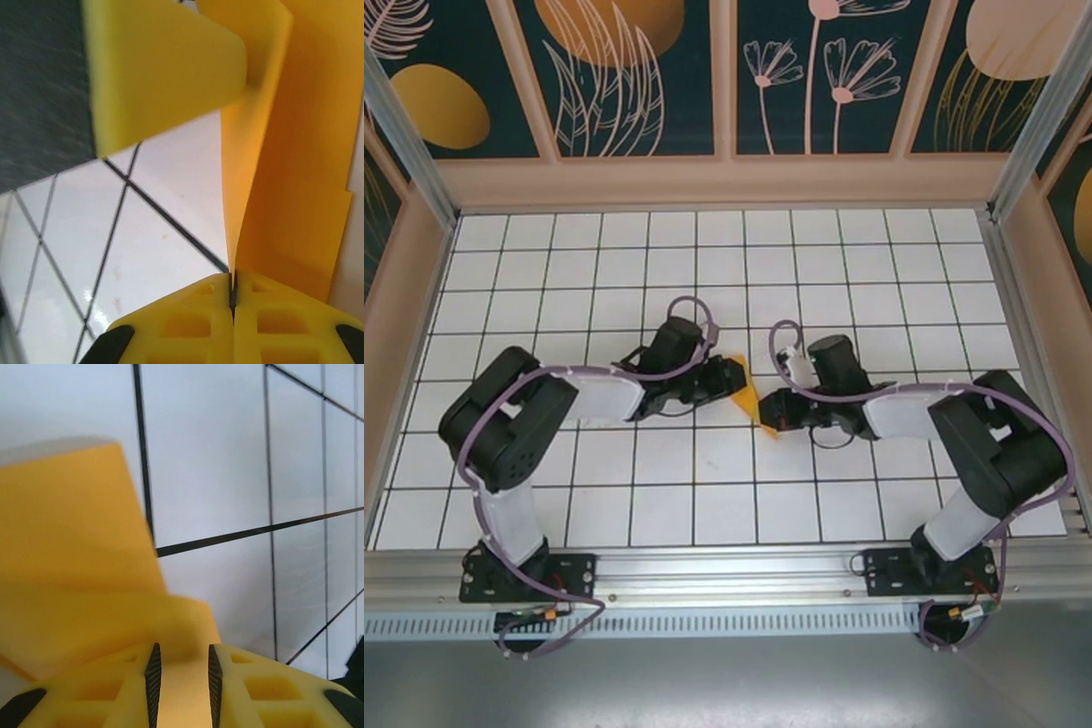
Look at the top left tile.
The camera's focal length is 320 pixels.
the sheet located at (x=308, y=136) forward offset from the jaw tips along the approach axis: 3.0 cm
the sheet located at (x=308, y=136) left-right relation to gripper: right
